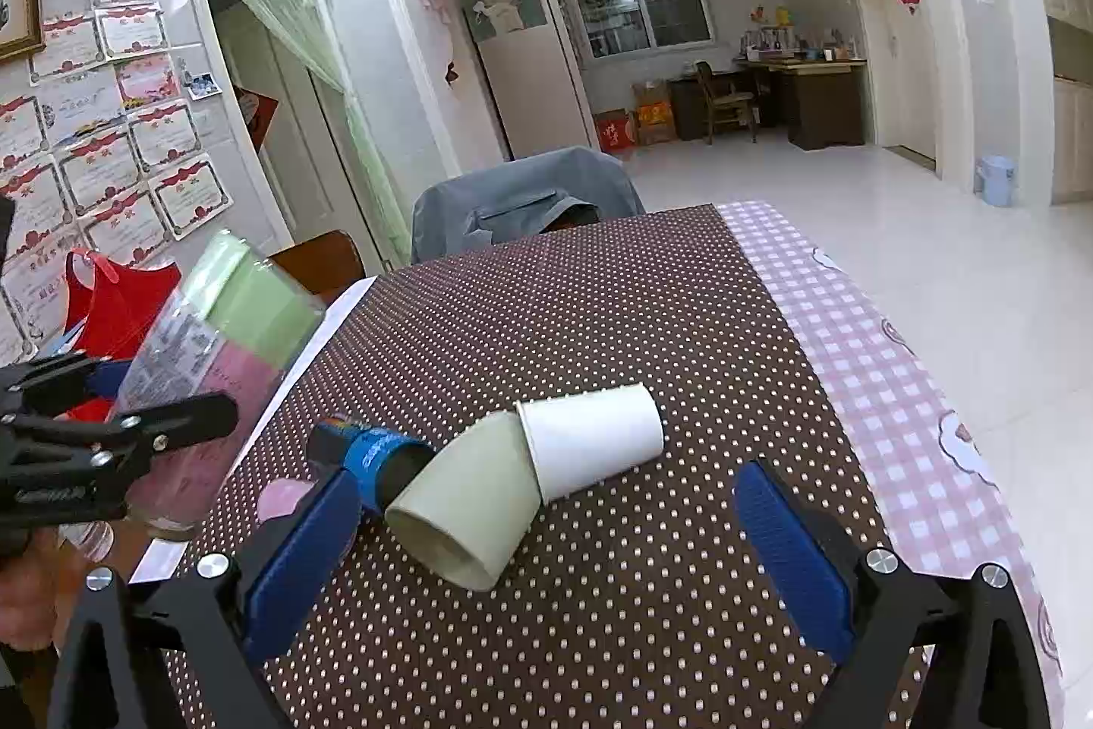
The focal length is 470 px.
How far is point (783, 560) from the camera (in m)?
0.083
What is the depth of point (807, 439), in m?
0.289
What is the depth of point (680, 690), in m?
0.182
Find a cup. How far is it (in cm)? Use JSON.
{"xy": [584, 439], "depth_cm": 28.9}
